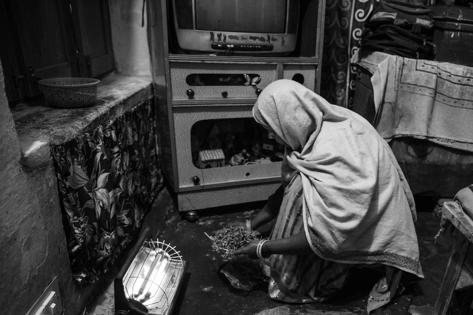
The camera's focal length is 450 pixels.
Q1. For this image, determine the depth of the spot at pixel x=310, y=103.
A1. 1570 millimetres

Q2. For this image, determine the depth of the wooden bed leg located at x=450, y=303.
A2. 1371 millimetres

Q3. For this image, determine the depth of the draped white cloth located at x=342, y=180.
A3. 1482 millimetres

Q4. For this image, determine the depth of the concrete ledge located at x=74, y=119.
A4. 1436 millimetres

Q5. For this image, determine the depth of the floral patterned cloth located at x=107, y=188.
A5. 1544 millimetres

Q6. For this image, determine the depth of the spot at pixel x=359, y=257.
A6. 1579 millimetres

